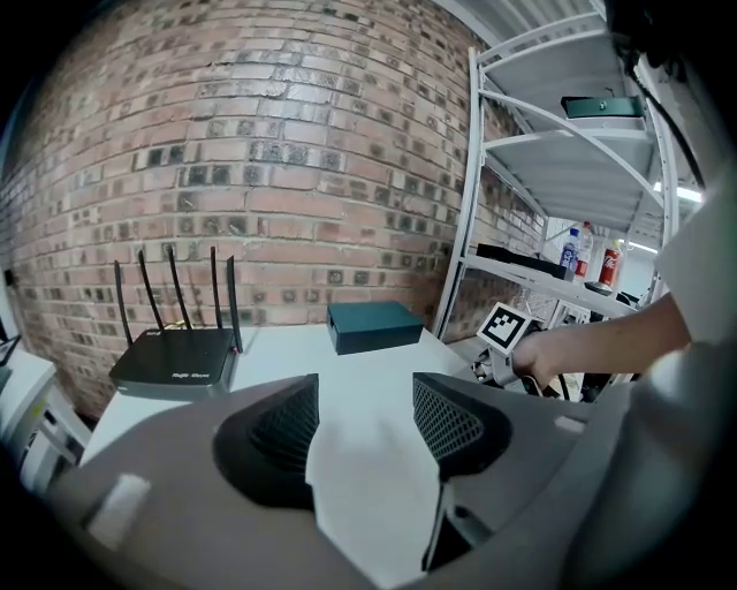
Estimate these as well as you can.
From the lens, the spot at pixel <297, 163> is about 345 mm away.
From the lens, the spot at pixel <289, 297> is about 454 mm away.
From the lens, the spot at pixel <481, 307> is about 885 mm away.
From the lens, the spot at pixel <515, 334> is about 197 mm away.
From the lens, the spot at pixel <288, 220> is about 387 mm away.
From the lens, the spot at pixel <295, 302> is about 465 mm away.
